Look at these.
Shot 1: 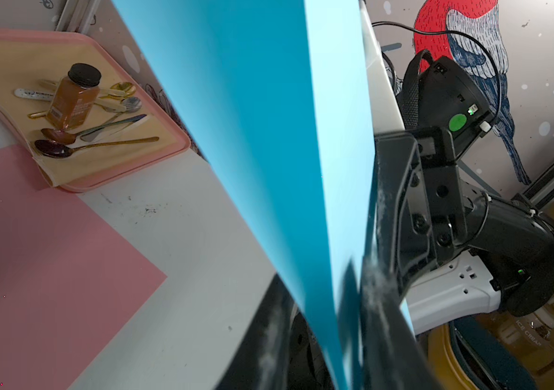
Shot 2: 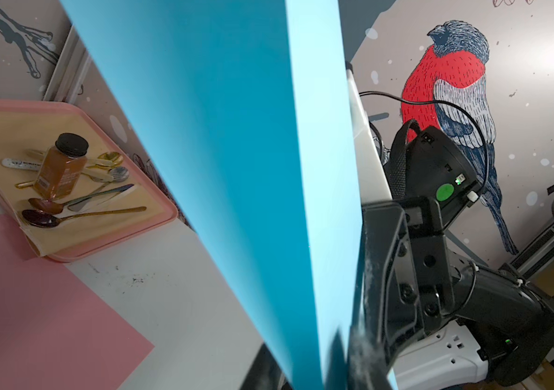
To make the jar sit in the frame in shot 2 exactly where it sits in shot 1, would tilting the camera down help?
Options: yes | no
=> yes
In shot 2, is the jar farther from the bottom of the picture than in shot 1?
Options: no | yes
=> no
